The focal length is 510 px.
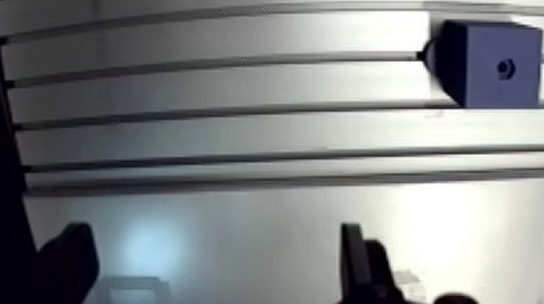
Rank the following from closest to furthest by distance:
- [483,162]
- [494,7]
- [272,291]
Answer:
[494,7] → [483,162] → [272,291]

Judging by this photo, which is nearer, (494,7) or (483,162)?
(494,7)

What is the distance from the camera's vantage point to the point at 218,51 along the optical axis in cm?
49.1

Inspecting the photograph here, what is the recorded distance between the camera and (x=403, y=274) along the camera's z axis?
546 mm

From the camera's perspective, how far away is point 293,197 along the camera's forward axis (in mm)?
524

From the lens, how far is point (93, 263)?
0.169 m

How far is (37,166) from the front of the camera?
21.42 inches

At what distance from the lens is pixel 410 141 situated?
1.674ft

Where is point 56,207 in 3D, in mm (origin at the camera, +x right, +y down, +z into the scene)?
(-245, 61, 540)

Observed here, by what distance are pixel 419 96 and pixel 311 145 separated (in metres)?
0.120

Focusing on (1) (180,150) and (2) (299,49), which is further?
(1) (180,150)

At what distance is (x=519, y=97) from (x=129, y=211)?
410 millimetres

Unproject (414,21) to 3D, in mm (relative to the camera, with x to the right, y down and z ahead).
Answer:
(136, -127, 470)

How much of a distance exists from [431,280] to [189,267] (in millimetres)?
274

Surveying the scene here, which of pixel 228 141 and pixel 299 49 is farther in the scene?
pixel 228 141

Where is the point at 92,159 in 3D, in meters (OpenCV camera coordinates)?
(-0.196, 0.007, 0.534)

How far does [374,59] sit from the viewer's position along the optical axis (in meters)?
0.489

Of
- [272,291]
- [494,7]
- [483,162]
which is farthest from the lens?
[272,291]

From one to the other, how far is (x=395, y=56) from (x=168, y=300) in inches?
14.66

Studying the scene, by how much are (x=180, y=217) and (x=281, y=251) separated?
11.5 cm

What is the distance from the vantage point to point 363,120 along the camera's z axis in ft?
1.659

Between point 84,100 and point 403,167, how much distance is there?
0.344 meters

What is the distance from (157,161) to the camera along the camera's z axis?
535 mm
